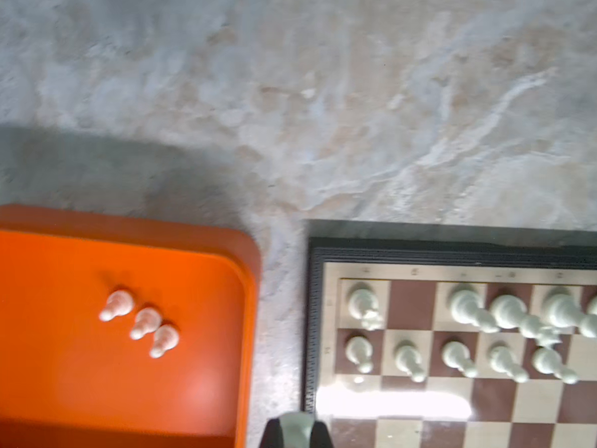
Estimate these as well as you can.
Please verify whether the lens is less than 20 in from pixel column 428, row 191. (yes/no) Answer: yes
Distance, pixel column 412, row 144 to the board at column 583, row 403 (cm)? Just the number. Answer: 20.3
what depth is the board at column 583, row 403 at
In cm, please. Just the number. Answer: 22.9
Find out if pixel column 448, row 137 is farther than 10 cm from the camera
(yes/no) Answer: yes
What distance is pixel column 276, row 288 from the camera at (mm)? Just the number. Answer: 229
